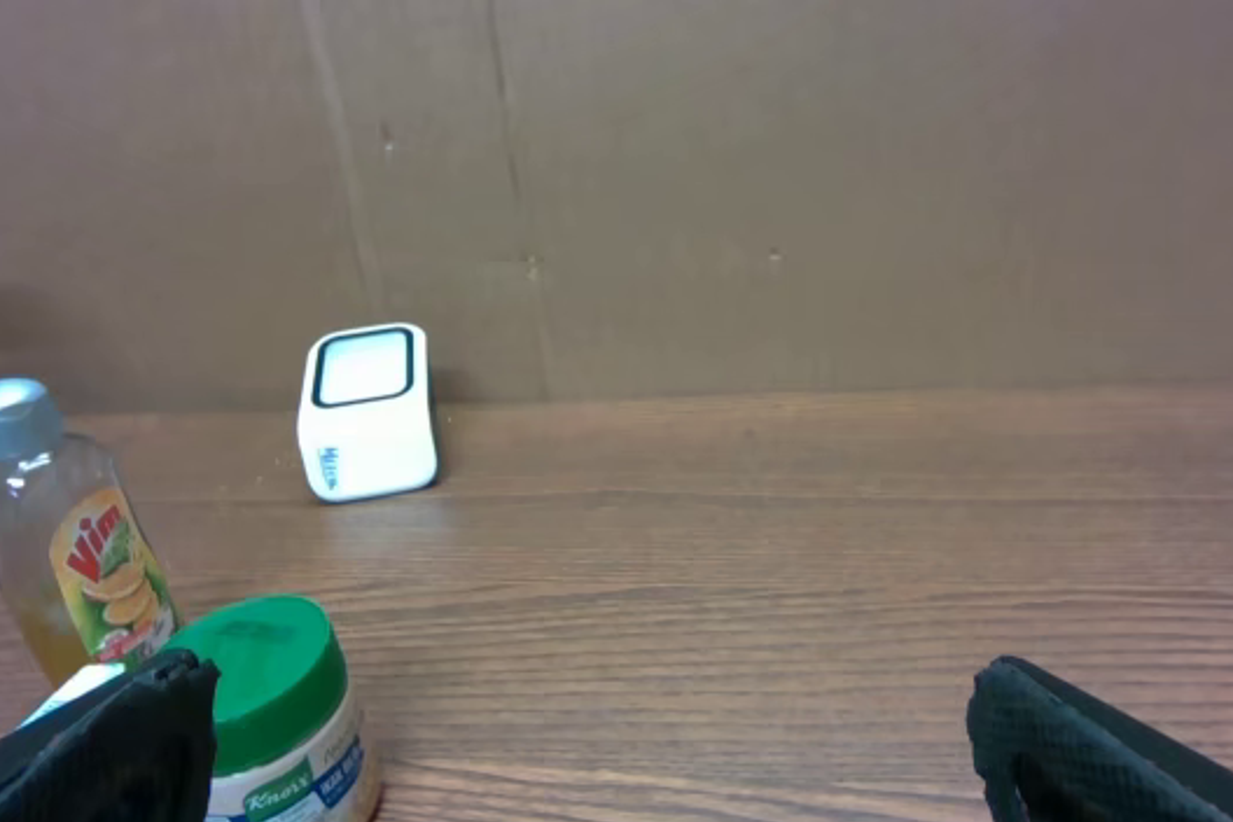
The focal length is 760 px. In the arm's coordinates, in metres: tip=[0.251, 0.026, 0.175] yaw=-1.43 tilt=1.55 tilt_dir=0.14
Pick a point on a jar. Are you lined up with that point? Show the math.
Jar: pixel (295, 790)
Where the gripper would land, going straight down: below the picture
Offset right in the picture ≈ -0.124 m
Offset up in the picture ≈ 0.107 m
Picture right, in the arm's axes = (cos(yaw), sin(yaw)) = (cos(-1.43), sin(-1.43)) = (0.140, -0.990)
Picture up, in the arm's axes = (-sin(yaw), cos(yaw)) = (0.990, 0.140)
Move = offset right × picture right + offset up × picture up = -0.124 × (0.140, -0.990) + 0.107 × (0.990, 0.140) = (0.089, 0.138) m
New position = tip + move = (0.251, 0.026) + (0.089, 0.138) = (0.340, 0.164) m
Length of the move = √(0.089² + 0.138²) = 0.164 m
Lined up (within 0.02 m)? 0.164 ≥ 0.02, so no
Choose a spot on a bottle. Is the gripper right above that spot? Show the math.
Bottle: pixel (75, 570)
Where the gripper would land, going straight down: below the picture
Offset right in the picture ≈ -0.244 m
Offset up in the picture ≈ 0.193 m
Picture right, in the arm's axes = (cos(yaw), sin(yaw)) = (cos(-1.43), sin(-1.43)) = (0.140, -0.990)
Picture up, in the arm's axes = (-sin(yaw), cos(yaw)) = (0.990, 0.140)
Move = offset right × picture right + offset up × picture up = -0.244 × (0.140, -0.990) + 0.193 × (0.990, 0.140) = (0.157, 0.269) m
New position = tip + move = (0.251, 0.026) + (0.157, 0.269) = (0.408, 0.295) m
Length of the move = √(0.157² + 0.269²) = 0.311 m
Lined up (within 0.02 m)? 0.311 ≥ 0.02, so no
